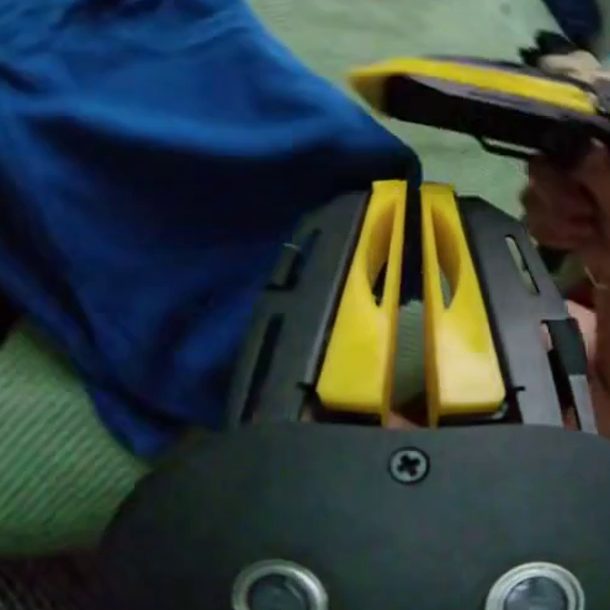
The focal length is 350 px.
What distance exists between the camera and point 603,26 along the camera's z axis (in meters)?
0.68

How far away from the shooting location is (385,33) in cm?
36.4

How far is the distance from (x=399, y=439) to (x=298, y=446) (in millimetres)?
17

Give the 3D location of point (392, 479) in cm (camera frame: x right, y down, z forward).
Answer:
(1.2, 2.9, 5.4)

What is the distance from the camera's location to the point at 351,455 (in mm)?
58

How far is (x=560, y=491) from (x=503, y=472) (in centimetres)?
1.0

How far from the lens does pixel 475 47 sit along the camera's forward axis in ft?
1.49

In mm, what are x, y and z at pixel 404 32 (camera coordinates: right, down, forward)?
(123, -389, 379)

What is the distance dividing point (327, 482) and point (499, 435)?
30 millimetres

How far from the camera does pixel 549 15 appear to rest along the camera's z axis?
0.76 m

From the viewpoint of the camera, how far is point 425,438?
56 mm

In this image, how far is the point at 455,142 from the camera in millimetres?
386

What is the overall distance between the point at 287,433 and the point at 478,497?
0.03 meters

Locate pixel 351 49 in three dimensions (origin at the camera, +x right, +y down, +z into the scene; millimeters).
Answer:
(39, -300, 337)

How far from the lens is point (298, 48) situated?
30.8 centimetres

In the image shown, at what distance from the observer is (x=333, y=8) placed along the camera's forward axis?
0.33 meters
